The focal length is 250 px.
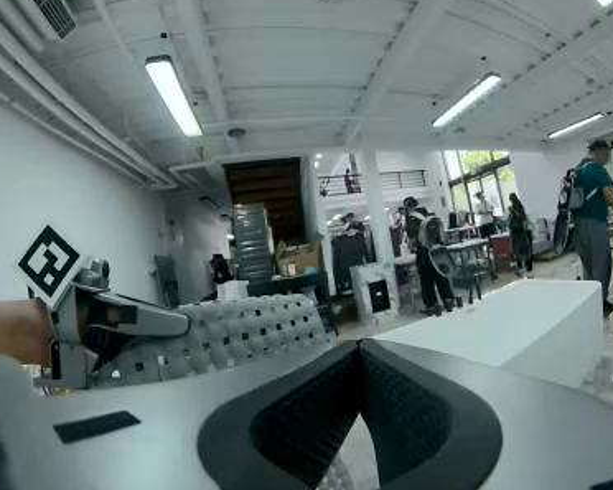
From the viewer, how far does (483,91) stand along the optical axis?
1.939m

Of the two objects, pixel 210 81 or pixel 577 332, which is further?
pixel 210 81

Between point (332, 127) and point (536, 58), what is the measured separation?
2.938m

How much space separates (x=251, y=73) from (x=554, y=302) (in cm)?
311.4

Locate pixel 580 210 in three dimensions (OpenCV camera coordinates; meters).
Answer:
(2.498, -0.250, 1.438)

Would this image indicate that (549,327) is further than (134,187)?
No

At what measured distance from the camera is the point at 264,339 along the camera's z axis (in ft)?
1.027

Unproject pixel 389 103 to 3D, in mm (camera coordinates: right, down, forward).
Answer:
(1037, -1871, 2838)

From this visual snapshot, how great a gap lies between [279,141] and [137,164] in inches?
77.06

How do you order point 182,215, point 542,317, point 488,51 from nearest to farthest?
point 542,317, point 488,51, point 182,215

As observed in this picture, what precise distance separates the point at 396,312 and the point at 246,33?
3587 mm

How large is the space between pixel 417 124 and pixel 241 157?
281.8 cm

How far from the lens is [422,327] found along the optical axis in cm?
143.1

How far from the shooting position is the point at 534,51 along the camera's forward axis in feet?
4.969

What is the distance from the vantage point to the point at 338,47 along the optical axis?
6.074 feet

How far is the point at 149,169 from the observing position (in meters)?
3.071

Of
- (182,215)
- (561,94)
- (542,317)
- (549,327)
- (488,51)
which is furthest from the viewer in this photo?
(182,215)

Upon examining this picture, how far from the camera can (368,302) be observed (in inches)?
129.25

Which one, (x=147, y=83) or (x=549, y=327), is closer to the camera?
(x=549, y=327)

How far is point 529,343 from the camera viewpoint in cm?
81.2

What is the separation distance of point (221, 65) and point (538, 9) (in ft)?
9.711

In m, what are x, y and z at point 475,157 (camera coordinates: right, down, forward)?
(3.501, -1.814, 4.255)

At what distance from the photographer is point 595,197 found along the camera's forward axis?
127.5cm
